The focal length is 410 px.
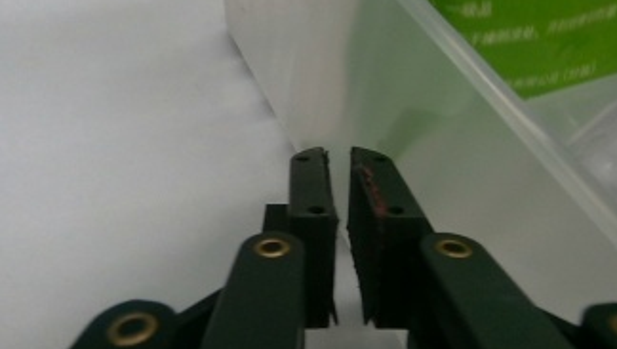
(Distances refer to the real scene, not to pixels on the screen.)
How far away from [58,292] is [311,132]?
92 millimetres

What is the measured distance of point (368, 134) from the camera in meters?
0.094

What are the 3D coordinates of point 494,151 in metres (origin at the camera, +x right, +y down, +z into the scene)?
(0.030, -0.004, 0.067)

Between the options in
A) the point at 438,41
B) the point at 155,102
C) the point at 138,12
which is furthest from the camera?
the point at 138,12

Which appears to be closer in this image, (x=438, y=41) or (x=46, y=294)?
(x=438, y=41)

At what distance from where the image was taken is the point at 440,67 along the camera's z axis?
68 mm

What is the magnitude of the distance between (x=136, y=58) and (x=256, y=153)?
73mm

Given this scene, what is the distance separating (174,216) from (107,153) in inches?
1.45

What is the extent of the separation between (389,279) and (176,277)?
0.081 m

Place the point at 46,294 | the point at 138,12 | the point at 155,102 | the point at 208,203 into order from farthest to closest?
the point at 138,12 → the point at 155,102 → the point at 208,203 → the point at 46,294

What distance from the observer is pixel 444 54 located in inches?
2.60

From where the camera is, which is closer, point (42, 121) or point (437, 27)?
point (437, 27)

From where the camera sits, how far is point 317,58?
0.378 ft

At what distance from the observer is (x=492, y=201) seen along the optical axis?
0.068 meters

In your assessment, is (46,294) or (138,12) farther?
(138,12)

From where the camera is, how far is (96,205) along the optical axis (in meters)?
0.139

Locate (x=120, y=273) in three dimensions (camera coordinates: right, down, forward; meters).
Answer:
(-0.059, 0.031, 0.128)

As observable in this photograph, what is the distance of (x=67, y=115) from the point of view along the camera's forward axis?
0.157 meters

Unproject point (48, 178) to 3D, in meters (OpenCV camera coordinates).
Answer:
(-0.091, 0.001, 0.141)

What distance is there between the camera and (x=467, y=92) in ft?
0.213

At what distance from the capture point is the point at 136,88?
0.557ft

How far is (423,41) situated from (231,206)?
0.319ft

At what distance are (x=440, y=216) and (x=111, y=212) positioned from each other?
0.110 meters
